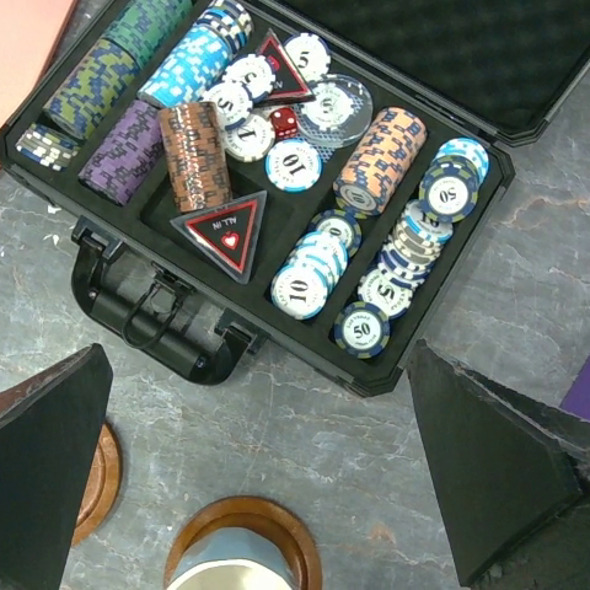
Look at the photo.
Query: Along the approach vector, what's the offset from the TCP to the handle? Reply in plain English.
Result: About 14.3 centimetres.
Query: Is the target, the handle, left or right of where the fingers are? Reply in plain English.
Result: Left, no doubt.
